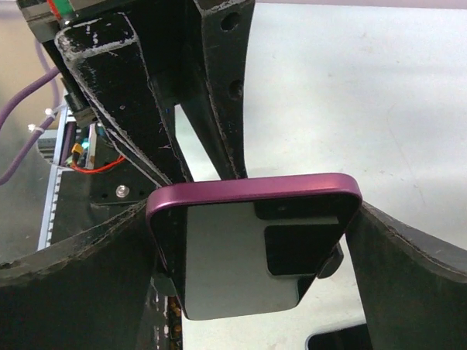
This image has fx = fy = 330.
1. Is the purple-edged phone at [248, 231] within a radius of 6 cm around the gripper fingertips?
yes
